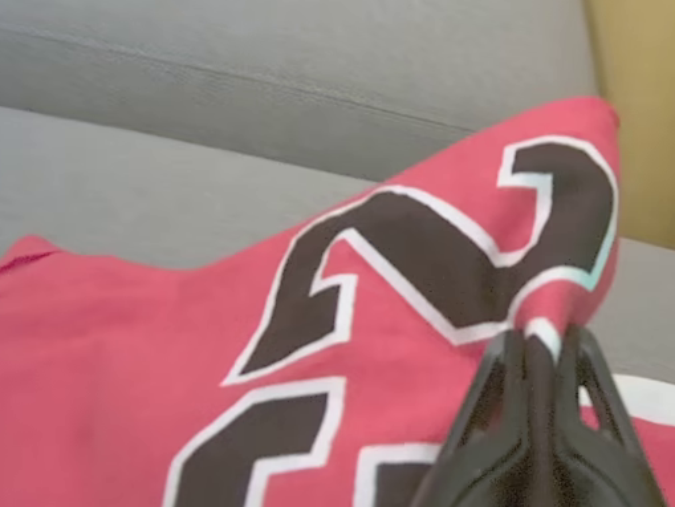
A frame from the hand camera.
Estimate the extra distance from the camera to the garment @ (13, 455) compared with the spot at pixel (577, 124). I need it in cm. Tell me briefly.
Roughly 4.2 cm farther from the camera.
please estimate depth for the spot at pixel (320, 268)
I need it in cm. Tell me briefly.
15.0 cm from the camera.
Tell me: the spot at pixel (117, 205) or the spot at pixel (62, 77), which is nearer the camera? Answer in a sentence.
The spot at pixel (117, 205) is closer to the camera.
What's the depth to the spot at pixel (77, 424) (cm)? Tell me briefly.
Maybe 17.7 cm.
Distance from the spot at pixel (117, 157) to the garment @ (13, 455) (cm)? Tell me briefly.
About 17.7 cm.
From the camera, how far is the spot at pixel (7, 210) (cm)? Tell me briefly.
Close to 28.7 cm.
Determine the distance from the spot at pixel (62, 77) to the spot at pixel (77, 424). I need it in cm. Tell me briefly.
32.8 cm or so.
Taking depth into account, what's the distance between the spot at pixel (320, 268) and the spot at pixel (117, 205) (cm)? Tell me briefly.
~16.6 cm
